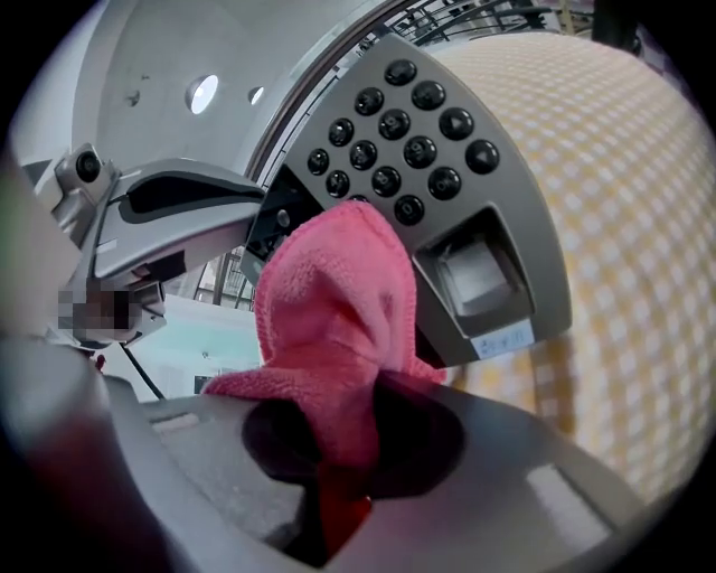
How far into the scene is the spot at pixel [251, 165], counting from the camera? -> 26.5 inches
